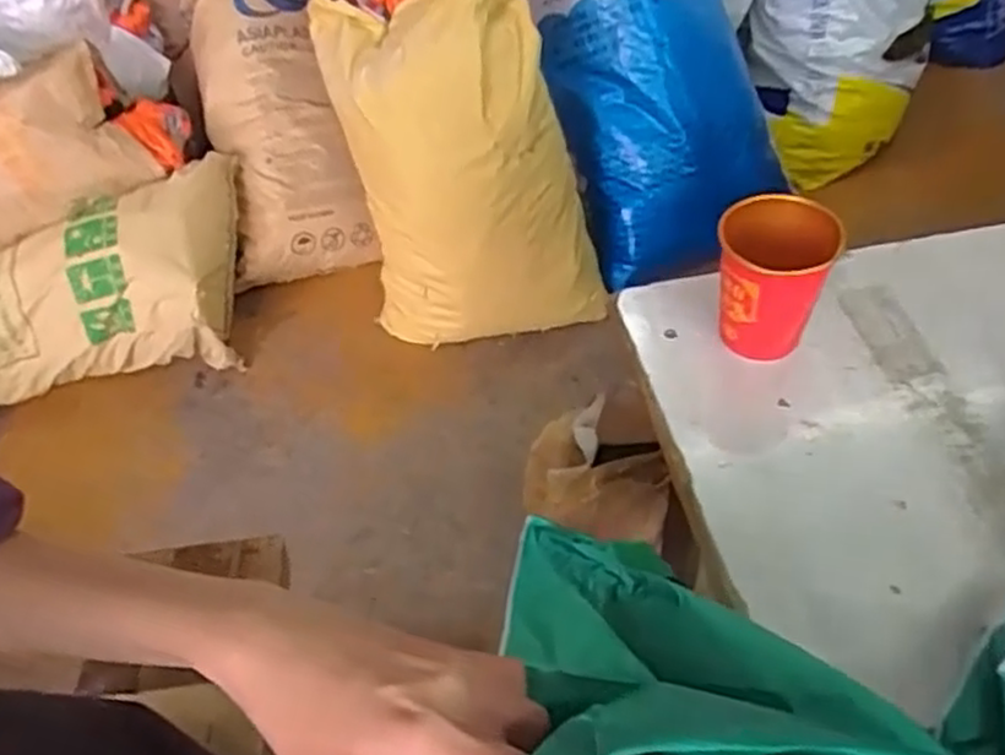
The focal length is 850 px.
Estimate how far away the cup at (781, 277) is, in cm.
53.4
